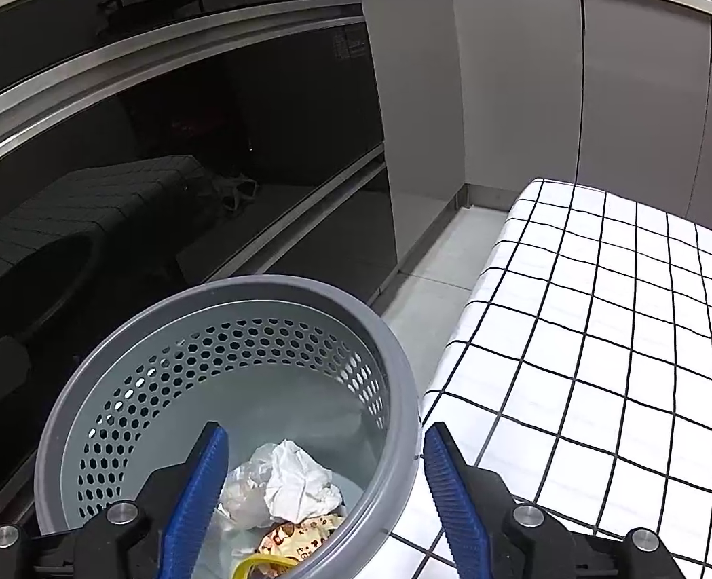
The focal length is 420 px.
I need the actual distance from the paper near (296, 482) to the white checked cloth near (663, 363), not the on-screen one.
Approximately 33.9 centimeters.
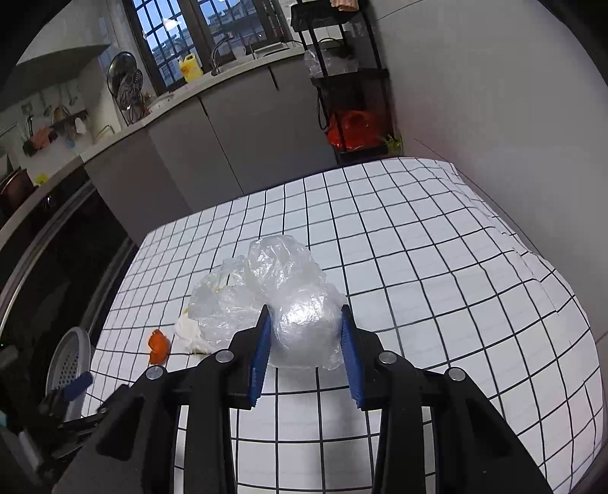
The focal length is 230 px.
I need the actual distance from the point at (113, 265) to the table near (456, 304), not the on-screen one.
Approximately 97.2 centimeters.
